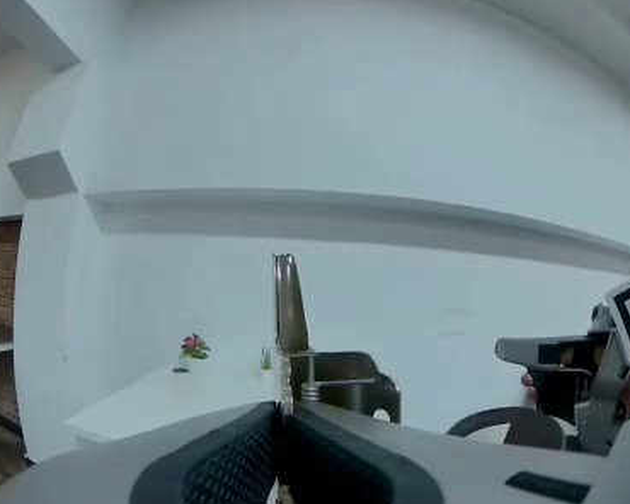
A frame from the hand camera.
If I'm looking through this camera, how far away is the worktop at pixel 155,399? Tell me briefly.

The z-distance from the camera to the worktop at pixel 155,399 is 62.6 centimetres.

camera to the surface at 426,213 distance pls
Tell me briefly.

In this image, the depth of the surface at 426,213 is roughly 120.4 centimetres.

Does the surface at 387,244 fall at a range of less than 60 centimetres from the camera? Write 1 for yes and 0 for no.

0

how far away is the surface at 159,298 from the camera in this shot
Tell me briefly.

The distance between the lens and the surface at 159,298 is 103.4 centimetres.

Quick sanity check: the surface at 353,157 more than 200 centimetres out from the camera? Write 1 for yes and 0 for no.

0

